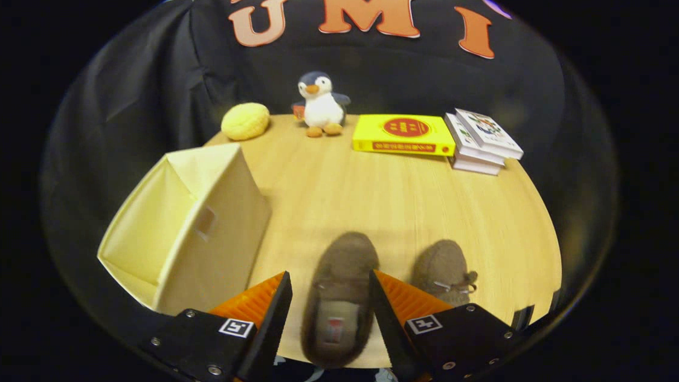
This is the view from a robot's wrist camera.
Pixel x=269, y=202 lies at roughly 15.9 inches from the camera.
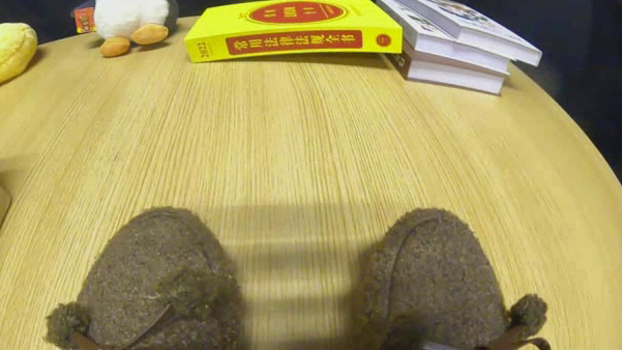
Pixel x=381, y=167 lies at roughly 11.2 inches from the camera.
